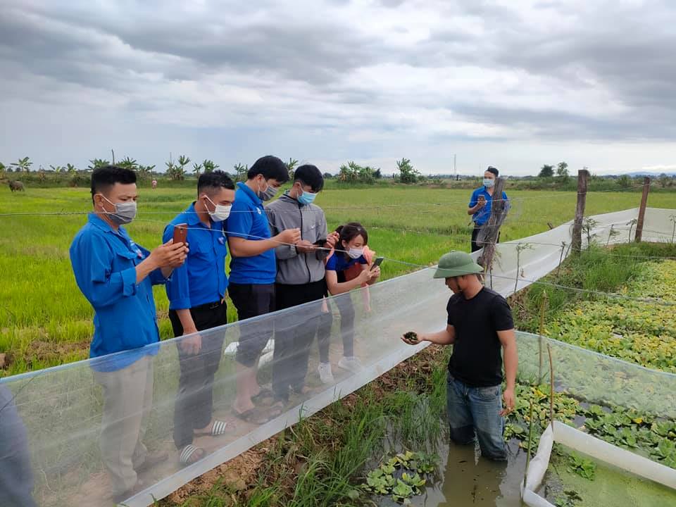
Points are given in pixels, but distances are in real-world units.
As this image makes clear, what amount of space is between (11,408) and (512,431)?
3.02 meters

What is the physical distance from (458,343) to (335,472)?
41.2 inches

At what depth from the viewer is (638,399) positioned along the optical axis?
10.7 feet

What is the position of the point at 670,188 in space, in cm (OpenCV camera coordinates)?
(1954, -383, 2683)

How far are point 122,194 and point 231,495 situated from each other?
160 cm

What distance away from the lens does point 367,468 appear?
2887mm

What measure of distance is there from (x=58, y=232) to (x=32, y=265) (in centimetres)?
369

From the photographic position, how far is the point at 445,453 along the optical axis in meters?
3.05

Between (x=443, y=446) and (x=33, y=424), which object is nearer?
(x=33, y=424)

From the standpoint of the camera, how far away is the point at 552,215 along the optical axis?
16.2 metres

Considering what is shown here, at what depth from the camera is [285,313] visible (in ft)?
9.01

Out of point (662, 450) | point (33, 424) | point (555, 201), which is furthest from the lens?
point (555, 201)

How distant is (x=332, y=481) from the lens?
8.58 feet

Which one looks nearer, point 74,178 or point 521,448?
point 521,448

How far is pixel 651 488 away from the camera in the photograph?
8.61ft

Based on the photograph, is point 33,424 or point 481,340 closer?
point 33,424

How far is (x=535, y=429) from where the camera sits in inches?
129

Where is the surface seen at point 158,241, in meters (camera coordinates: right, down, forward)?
(-3.50, -0.23, 8.88)

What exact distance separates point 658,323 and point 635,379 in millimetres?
2596

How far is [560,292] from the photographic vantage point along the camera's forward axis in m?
5.75

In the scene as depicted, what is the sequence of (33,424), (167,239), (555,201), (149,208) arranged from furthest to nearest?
(555,201) → (149,208) → (167,239) → (33,424)

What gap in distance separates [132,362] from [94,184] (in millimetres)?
809

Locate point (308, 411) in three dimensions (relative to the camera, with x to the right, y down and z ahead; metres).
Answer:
(-0.19, 1.03, 2.97)
